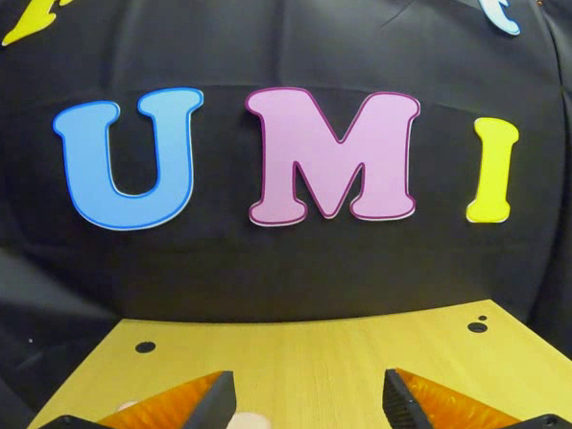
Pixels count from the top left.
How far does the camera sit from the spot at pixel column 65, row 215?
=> 61.3 cm.
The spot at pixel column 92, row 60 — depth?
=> 50.9 cm.
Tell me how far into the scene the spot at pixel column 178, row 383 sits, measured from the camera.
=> 51.4 cm.
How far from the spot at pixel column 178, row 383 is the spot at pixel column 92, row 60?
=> 80.6 cm.
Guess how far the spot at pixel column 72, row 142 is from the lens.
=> 55.0 cm.
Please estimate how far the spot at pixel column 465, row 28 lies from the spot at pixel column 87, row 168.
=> 97.8 cm.
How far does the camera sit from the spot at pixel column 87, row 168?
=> 57.3 cm.
